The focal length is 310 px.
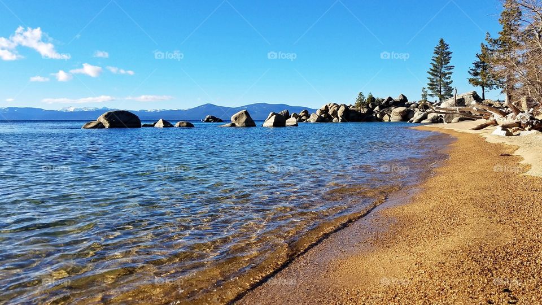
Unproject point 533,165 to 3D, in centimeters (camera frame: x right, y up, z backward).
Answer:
(870, -44, -1020)

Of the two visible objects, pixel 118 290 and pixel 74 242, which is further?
pixel 74 242

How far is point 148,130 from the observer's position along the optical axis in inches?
2226

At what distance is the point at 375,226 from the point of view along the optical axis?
21.0ft

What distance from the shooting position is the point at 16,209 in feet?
25.3

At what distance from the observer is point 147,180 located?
1149 centimetres

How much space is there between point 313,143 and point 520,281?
24.1 meters

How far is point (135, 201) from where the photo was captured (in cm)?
850

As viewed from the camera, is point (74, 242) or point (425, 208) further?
point (425, 208)

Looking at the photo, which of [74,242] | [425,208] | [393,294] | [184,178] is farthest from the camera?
[184,178]

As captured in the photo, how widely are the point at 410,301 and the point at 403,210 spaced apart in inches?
164

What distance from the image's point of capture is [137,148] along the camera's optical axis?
23.9 m

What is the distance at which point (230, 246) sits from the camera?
5.69 meters

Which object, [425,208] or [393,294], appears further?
[425,208]

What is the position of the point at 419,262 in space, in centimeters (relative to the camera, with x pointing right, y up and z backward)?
(214, -158, -443)

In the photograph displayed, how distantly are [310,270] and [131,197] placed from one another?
251 inches

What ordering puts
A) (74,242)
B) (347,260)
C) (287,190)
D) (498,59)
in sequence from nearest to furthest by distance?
(347,260), (74,242), (287,190), (498,59)

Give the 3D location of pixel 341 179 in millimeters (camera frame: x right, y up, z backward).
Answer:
(2596, -990, -11344)

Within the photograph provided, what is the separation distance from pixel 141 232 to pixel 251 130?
148 ft

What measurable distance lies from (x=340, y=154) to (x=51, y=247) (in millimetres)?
15718

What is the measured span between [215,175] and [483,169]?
9.89 meters

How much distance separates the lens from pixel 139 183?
36.0ft

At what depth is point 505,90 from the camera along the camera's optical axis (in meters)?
27.7
